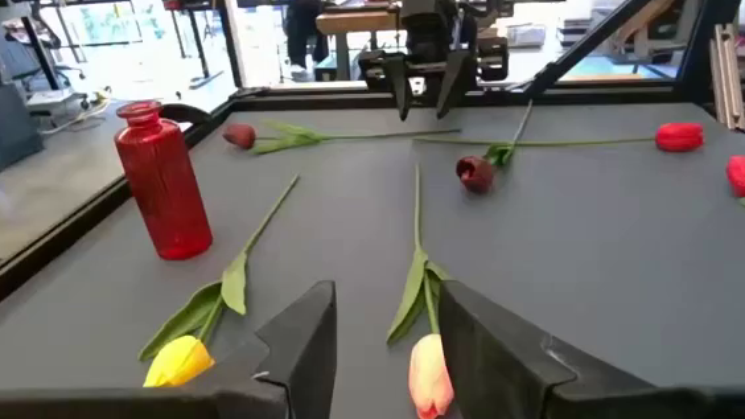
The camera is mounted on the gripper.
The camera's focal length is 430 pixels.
<question>On which side should I place a label so it stays clear of the green leaf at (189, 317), right or left?</question>
<answer>Right</answer>
<question>Splitting the image down the middle, would the right piece hold more or less of the green leaf than the left piece?</question>
<answer>Less</answer>
<question>If someone denied that the pink tulip at (429, 386) is nearer the camera than the dark maroon tulip at (473, 169), would they be right or wrong?</question>
<answer>Wrong</answer>
<question>Suppose a haze effect is added that grows stronger toward the bottom of the picture; which of the pink tulip at (429, 386) or the dark maroon tulip at (473, 169) looks hazier?</question>
<answer>The pink tulip</answer>
